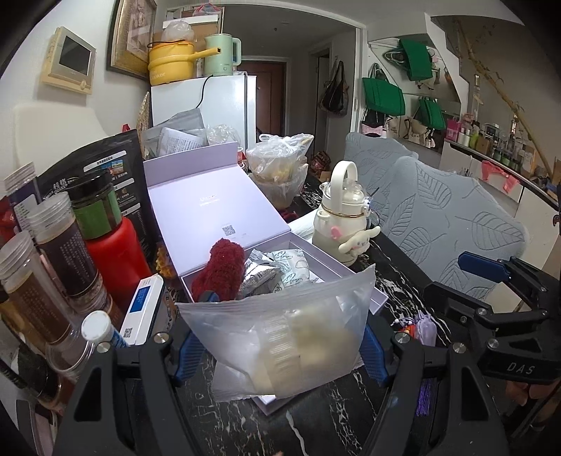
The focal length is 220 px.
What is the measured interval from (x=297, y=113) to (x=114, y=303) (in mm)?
3725

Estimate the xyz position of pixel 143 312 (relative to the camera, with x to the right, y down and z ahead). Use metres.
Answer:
(-0.165, 0.091, 0.212)

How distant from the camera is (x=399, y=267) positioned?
417 mm

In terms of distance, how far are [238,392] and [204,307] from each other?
4.6 cm

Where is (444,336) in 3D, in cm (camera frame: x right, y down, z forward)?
(28.6, 17.1, 26.1)

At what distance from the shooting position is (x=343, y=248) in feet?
1.113

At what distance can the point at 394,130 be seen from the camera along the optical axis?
1802 mm

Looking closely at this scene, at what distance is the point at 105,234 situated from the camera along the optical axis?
0.214 metres

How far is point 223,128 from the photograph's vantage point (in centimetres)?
68.8

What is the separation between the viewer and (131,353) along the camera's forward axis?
0.059 m

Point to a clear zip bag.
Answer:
[277,330]

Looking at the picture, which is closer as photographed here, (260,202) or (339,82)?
(260,202)

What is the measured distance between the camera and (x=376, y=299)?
0.957 feet

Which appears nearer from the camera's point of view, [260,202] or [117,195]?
[117,195]

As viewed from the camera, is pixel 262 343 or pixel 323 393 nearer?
pixel 262 343

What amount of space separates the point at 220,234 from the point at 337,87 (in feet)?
7.358

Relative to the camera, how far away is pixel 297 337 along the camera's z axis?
0.251 feet

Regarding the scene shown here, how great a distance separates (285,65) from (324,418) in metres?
4.252
